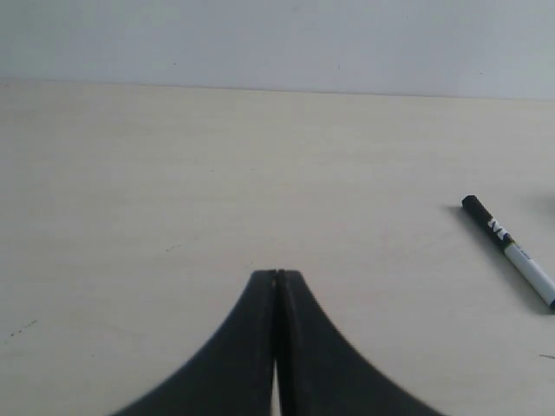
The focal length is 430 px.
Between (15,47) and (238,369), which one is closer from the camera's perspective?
(238,369)

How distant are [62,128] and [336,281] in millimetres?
374

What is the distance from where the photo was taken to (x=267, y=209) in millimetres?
427

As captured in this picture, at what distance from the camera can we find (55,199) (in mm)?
407

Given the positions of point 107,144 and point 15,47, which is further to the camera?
point 15,47

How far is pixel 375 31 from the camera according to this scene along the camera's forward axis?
25.13 inches

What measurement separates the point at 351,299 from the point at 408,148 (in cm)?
28.2

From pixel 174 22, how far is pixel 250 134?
19.7 centimetres

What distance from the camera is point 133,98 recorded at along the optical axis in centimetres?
60.0

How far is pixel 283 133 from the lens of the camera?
1.841 feet

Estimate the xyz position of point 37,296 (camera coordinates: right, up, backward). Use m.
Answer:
(-0.175, -0.079, -0.317)

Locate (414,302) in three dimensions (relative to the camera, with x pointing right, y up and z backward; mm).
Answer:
(112, -92, -347)

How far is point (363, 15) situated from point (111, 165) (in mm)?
410

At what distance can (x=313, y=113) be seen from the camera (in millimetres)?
619

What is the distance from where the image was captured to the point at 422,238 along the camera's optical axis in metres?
0.41

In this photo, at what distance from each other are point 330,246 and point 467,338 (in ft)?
0.43

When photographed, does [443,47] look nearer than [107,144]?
No

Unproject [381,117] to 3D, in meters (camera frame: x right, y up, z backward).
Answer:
(0.155, 0.105, -0.631)

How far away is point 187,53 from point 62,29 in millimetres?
166

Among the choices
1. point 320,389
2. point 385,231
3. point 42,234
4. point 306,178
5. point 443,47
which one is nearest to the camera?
point 320,389

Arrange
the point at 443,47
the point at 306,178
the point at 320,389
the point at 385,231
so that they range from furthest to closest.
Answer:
1. the point at 443,47
2. the point at 306,178
3. the point at 385,231
4. the point at 320,389

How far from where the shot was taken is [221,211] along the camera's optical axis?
1.371 feet

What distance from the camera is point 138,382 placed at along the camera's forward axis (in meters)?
0.27
